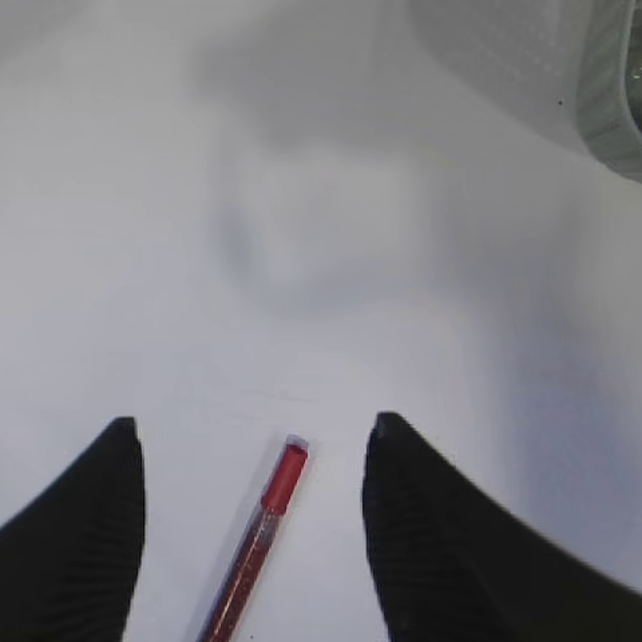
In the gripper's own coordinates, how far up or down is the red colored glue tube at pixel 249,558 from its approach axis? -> 18.6 centimeters down
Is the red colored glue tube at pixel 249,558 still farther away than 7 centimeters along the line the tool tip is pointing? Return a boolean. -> true
